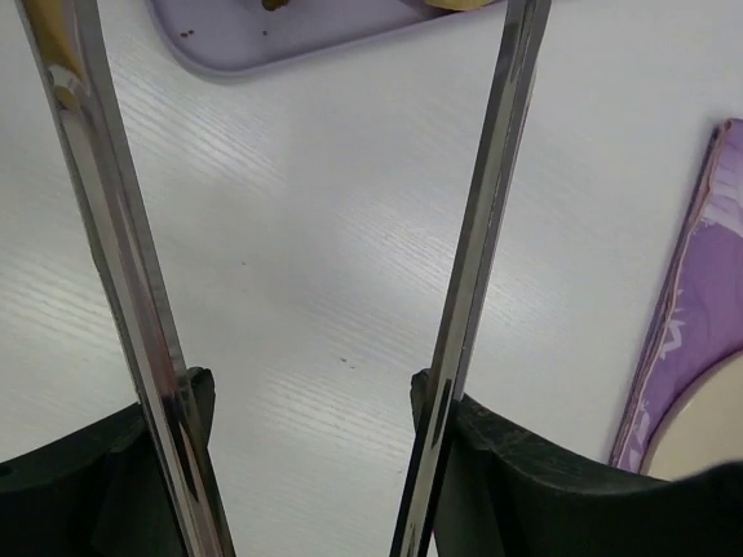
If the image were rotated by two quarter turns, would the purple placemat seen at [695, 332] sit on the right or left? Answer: Left.
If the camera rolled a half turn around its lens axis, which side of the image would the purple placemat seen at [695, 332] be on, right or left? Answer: Left.
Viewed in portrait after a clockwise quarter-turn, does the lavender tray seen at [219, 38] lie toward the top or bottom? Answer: Top.
